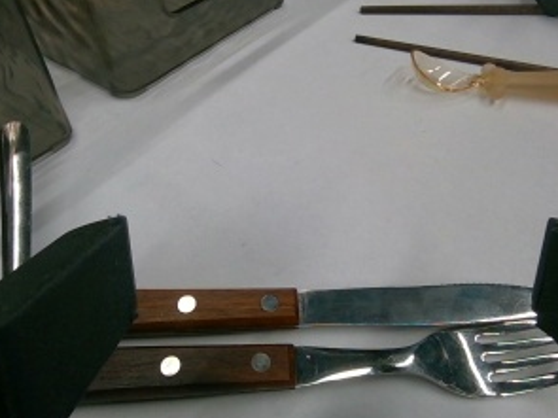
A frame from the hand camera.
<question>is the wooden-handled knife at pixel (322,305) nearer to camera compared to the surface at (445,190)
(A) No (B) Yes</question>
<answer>(B) Yes</answer>
